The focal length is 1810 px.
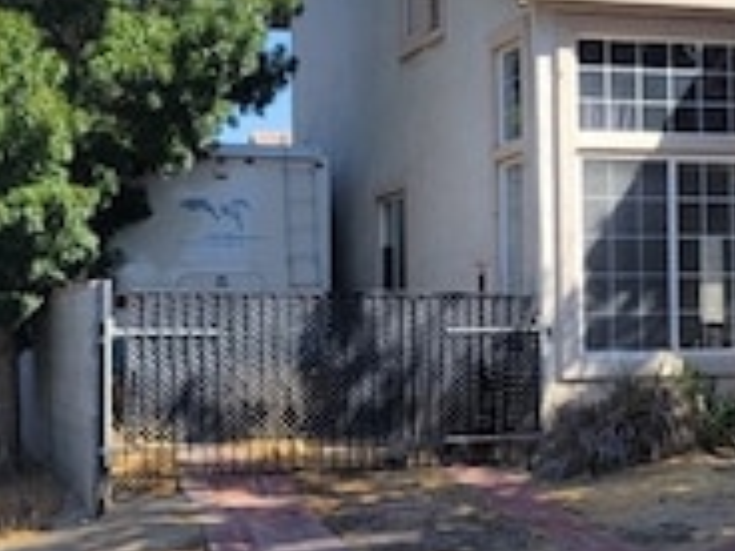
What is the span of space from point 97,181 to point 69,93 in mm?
1000

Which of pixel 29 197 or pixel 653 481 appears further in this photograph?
pixel 29 197

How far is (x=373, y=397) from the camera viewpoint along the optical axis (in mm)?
16555

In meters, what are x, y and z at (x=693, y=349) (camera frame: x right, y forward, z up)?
(2.90, 16.12, -0.67)

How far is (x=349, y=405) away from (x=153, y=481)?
1785 millimetres

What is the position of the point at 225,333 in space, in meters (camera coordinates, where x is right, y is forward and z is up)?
(-1.21, 16.52, -0.51)

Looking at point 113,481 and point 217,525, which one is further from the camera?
point 113,481

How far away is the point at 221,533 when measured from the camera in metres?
13.0

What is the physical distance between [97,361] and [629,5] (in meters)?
5.44

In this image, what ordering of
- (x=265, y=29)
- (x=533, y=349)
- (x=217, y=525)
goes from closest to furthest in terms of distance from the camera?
(x=217, y=525), (x=533, y=349), (x=265, y=29)

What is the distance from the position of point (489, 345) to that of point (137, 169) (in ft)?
15.7

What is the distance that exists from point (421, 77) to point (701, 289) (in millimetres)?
5250

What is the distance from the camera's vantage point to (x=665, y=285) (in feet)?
53.2

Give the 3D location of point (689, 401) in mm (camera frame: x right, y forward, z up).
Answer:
(2665, 15007, -1061)

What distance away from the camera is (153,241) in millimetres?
20427

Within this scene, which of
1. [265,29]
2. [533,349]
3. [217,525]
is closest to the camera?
[217,525]

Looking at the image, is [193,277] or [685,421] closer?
[685,421]

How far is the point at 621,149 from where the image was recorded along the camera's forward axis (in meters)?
16.1

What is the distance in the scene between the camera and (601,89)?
1624 centimetres

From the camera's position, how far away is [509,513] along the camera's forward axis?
42.7ft

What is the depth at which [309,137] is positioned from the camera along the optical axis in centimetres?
2744

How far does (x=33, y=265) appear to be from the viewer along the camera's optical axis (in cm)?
1742

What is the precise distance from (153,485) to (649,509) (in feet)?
16.6
